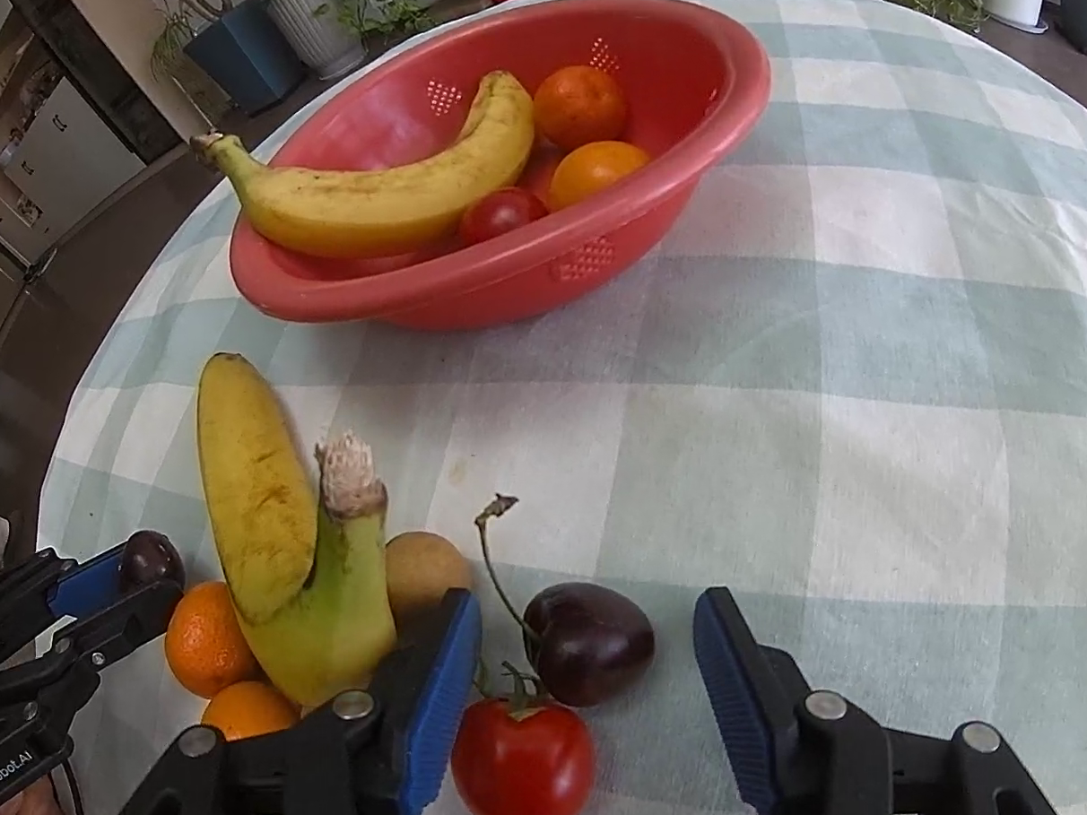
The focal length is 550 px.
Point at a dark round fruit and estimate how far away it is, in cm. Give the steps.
Position in the image: (593, 643)
Edges: (555, 584), (619, 691)
Span in the image = √((619 - 555)² + (691 - 584)²) = 125 px
Real span ≈ 2.6 cm
Distance from the camera = focal length × real span / span in the image = 550 × 2.6 / 125 = 11.4 cm
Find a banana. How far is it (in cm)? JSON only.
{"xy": [399, 210], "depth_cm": 15.8}
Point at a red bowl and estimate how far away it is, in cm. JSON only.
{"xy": [693, 72], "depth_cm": 15.5}
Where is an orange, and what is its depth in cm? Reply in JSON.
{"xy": [578, 104], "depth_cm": 17.8}
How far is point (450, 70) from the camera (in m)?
0.201
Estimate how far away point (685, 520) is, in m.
0.132
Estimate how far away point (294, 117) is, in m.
0.343
